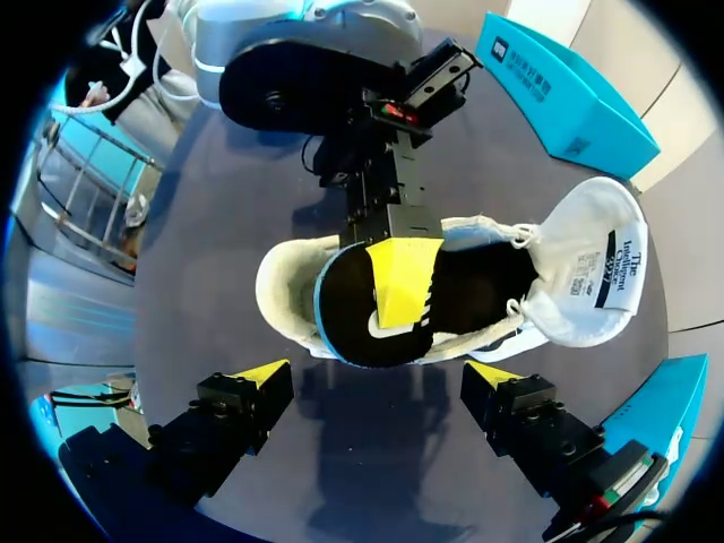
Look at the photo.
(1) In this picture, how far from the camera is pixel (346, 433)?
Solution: 18.3cm
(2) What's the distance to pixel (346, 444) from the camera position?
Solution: 18.0cm
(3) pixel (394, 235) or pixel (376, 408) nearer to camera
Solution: pixel (394, 235)
